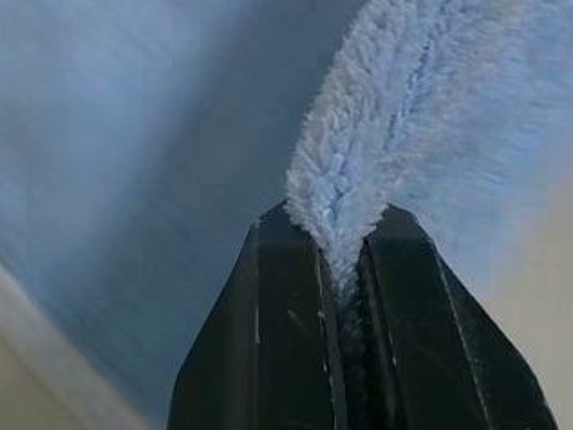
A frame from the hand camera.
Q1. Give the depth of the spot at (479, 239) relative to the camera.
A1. 4.6 in

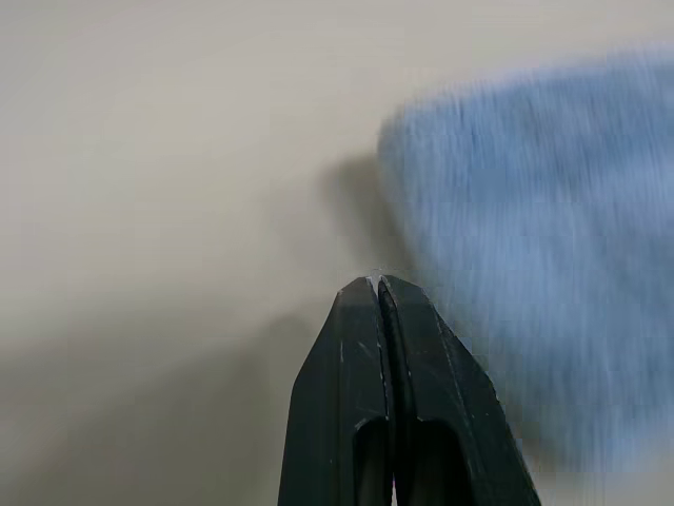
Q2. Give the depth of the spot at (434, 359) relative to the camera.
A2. 2.6 in

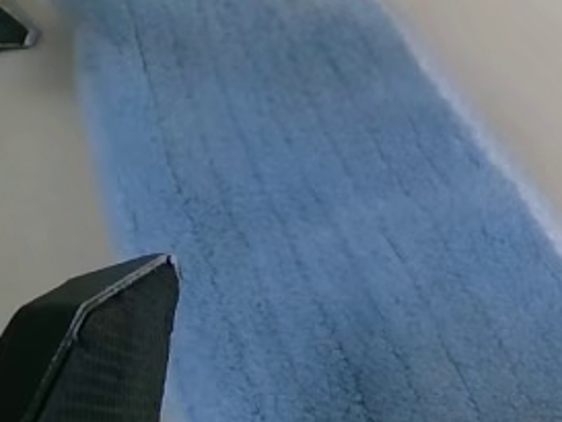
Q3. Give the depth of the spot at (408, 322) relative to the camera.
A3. 7.0 in

